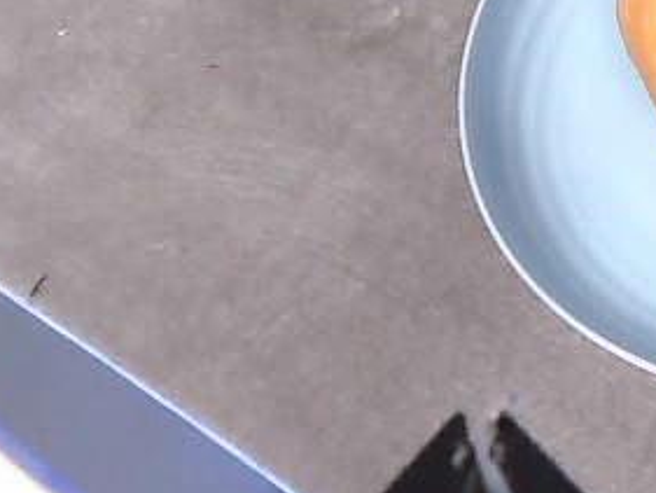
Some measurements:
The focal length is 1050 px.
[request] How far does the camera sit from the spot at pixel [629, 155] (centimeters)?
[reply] 31.4 cm
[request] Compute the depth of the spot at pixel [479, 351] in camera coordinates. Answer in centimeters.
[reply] 31.7 cm
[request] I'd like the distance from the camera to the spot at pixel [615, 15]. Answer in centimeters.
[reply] 33.2 cm
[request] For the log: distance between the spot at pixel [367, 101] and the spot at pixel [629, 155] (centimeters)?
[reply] 9.7 cm
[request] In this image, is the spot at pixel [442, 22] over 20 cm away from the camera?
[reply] yes
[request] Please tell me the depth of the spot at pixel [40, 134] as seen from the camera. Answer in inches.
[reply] 16.7 in
